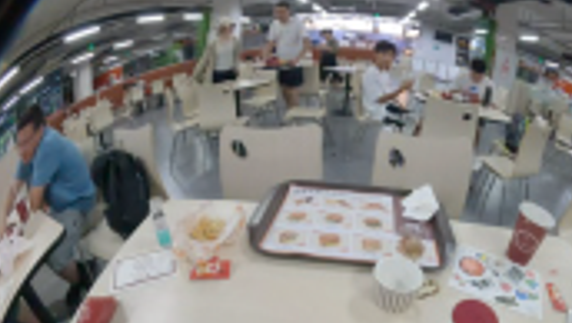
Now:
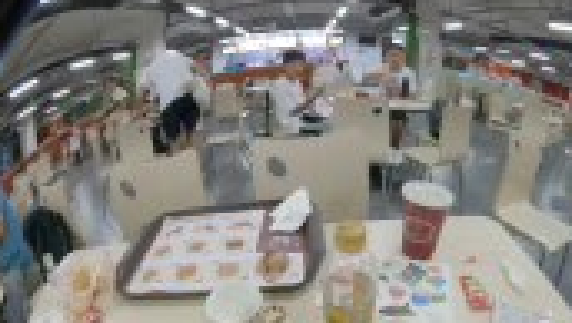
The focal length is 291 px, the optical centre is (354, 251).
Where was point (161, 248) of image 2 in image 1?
[294, 213]
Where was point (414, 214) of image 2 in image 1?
[525, 228]
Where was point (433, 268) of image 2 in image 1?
[529, 272]
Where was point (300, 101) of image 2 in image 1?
[388, 91]
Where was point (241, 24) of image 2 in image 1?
[319, 3]
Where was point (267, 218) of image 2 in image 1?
[397, 205]
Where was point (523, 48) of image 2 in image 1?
out of view
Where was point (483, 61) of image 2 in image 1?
[553, 77]
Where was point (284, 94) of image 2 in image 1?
[372, 82]
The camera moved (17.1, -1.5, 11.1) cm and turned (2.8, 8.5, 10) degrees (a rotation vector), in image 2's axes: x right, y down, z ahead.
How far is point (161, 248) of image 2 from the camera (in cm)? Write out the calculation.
Same point in image 1: (294, 213)
Lens distortion: too large to triangulate
Estimated depth: about 53.4 cm
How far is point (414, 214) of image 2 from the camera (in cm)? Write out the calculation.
Same point in image 1: (525, 228)
Lens distortion: too large to triangulate
Estimated depth: about 47.4 cm
